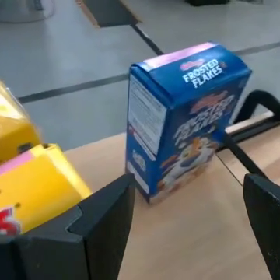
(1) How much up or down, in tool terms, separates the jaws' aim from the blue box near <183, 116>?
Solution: Up: 0.018 m
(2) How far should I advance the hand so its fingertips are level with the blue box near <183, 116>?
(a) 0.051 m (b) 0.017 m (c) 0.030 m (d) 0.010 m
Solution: a
